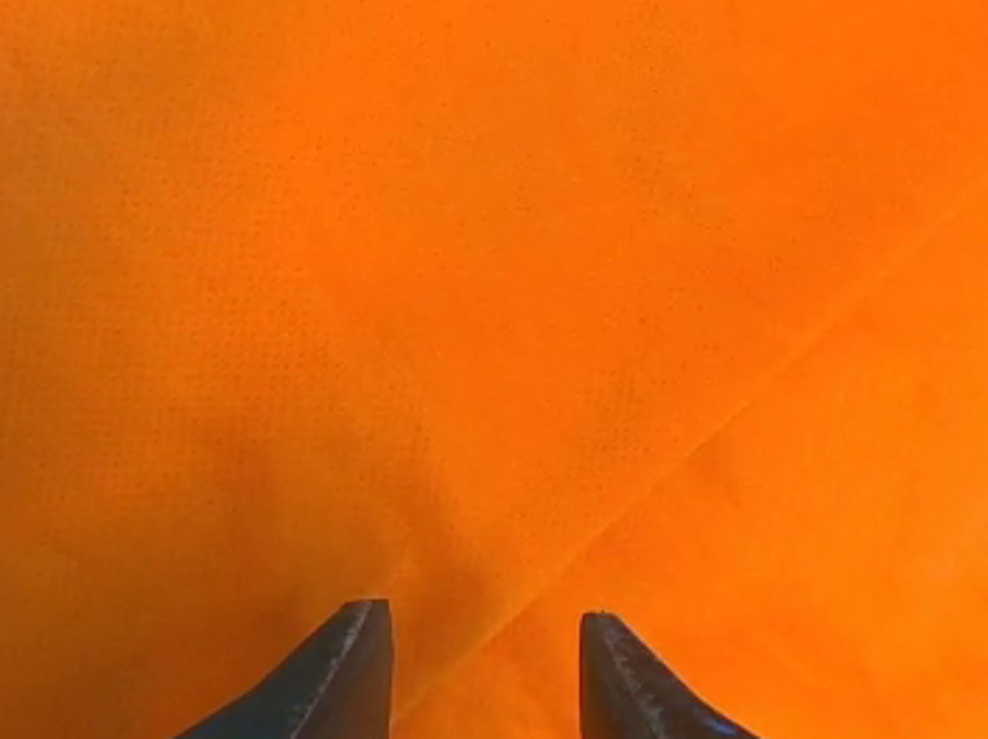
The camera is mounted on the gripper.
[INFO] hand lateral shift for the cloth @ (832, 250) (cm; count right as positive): +6.5
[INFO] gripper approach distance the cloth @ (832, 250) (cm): 8.6
